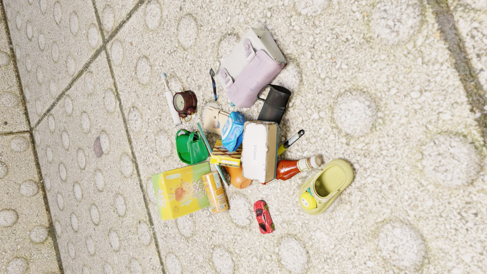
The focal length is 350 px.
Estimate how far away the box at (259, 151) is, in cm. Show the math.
Edges: (265, 121), (261, 183)
True size across the line of sight ≈ 17.3 cm
Size in pixels = √((265 − 261)² + (183 − 121)²) = 62 px
Distance from the camera = focal length × true size ÷ size in pixels = 350 × 17.3 ÷ 62 = 97.7 cm
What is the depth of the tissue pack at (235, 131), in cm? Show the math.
Edges: (236, 111), (229, 151)
True size across the line of sight ≈ 12.5 cm
Size in pixels = √((236 − 229)² + (151 − 111)²) = 41 px
Distance from the camera = focal length × true size ÷ size in pixels = 350 × 12.5 ÷ 41 = 106.7 cm
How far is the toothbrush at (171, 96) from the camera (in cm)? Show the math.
Edges: (162, 72), (178, 125)
True size across the line of sight ≈ 21.4 cm
Size in pixels = √((178 − 162)² + (125 − 72)²) = 55 px
Distance from the camera = focal length × true size ÷ size in pixels = 350 × 21.4 ÷ 55 = 136.2 cm
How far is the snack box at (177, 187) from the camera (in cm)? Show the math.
Edges: (152, 185), (211, 171)
True size across the line of sight ≈ 20.6 cm
Size in pixels = √((211 − 152)² + (185 − 171)²) = 61 px
Distance from the camera = focal length × true size ÷ size in pixels = 350 × 20.6 ÷ 61 = 118.2 cm
